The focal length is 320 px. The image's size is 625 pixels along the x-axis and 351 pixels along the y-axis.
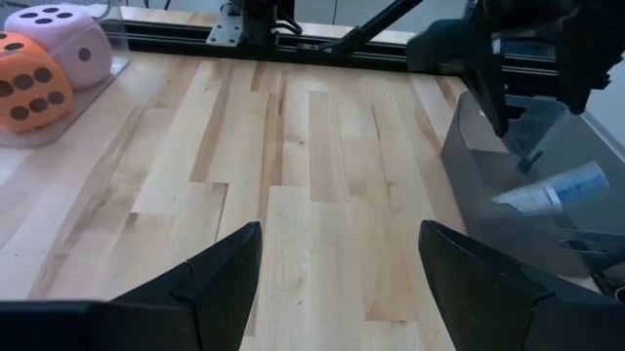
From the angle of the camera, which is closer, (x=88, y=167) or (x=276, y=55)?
(x=88, y=167)

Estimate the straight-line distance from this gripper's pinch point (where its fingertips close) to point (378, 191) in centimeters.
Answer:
25.1

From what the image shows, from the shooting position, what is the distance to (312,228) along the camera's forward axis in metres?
0.311

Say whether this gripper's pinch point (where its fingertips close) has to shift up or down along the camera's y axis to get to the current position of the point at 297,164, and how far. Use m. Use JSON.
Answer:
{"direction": "up", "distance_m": 0.036}

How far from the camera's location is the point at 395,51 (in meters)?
0.567

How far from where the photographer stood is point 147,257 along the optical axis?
27.4cm

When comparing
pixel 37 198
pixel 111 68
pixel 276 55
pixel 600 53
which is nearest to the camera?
pixel 600 53

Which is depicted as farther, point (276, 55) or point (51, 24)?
point (276, 55)

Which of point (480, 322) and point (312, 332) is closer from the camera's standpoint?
point (480, 322)

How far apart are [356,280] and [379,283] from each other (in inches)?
0.79

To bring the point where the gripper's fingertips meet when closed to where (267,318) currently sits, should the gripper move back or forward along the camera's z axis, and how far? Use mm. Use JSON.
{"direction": "forward", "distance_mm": 140}

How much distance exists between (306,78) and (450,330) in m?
0.467

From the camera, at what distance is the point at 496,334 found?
0.069m

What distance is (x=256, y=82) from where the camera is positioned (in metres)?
0.482

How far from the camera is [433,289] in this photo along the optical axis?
0.097 metres

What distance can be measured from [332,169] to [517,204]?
0.187 meters

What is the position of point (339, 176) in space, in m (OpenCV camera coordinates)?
(0.027, -0.002, 0.364)

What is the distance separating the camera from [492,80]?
25.5 centimetres

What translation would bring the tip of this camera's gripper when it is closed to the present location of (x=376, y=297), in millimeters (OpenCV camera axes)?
(42, 83, 159)

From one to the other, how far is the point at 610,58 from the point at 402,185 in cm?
20.3

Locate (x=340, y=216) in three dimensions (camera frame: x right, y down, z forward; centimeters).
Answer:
(2.6, 3.9, 32.5)

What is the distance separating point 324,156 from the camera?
38.5 cm

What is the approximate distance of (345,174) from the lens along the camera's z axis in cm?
36.7

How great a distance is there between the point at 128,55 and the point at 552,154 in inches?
23.67

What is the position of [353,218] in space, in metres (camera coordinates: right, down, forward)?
(0.038, 0.041, 0.324)

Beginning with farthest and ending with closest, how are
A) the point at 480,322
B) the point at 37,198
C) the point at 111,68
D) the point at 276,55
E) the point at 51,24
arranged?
the point at 276,55
the point at 111,68
the point at 51,24
the point at 37,198
the point at 480,322

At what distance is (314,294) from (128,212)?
0.195 meters
